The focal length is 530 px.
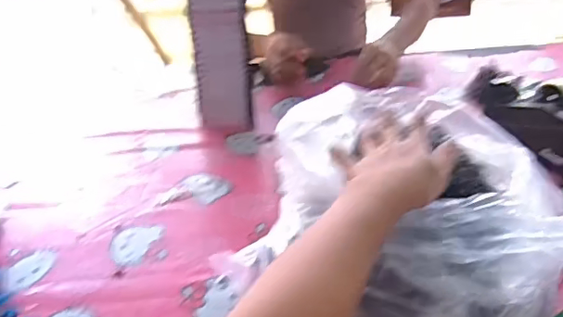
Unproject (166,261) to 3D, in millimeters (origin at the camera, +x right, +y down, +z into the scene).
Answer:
(-145, 133, 673)

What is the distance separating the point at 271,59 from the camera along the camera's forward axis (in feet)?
3.602

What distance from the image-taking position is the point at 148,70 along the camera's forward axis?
1.817 m

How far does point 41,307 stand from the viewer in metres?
0.610

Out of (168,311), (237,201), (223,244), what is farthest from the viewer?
(237,201)

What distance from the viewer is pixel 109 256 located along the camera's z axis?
688 millimetres

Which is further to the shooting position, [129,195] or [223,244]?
[129,195]

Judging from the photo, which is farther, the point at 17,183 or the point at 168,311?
the point at 17,183

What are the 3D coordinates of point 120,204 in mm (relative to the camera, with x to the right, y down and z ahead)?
(-234, 71, 791)

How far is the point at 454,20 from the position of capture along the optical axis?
7.369 feet

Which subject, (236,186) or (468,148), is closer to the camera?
(468,148)

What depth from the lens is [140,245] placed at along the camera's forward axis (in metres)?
0.705

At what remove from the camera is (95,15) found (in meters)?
1.725

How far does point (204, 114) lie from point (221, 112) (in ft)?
0.106

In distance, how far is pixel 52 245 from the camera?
2.330 ft

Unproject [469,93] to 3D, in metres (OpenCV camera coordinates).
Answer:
(0.377, -0.126, 1.066)

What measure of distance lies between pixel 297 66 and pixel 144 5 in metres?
0.785

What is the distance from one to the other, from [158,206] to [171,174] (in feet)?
0.286

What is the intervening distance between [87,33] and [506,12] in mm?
1550

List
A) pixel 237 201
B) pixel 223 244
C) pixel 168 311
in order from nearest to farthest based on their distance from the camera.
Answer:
pixel 168 311, pixel 223 244, pixel 237 201

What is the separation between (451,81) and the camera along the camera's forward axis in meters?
1.121

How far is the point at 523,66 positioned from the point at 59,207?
982 millimetres

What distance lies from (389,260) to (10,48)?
165.0 cm
